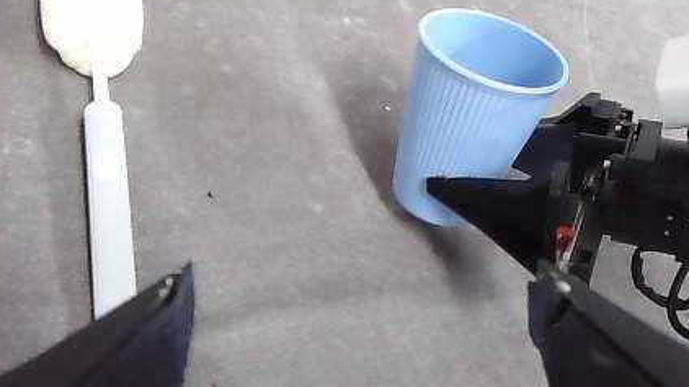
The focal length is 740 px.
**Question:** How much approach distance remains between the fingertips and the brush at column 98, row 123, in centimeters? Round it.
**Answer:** 25 centimeters

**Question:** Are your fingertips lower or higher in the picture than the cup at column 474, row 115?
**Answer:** lower

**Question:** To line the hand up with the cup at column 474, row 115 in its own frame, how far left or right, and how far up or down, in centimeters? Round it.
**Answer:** 6 centimeters to the right / 5 centimeters down

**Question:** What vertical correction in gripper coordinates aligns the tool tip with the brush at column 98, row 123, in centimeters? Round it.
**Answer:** 5 centimeters down

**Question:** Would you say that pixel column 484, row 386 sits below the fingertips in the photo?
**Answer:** yes

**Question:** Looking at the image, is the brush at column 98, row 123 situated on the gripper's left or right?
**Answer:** left

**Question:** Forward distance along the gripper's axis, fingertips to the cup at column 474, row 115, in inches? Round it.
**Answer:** 10 inches

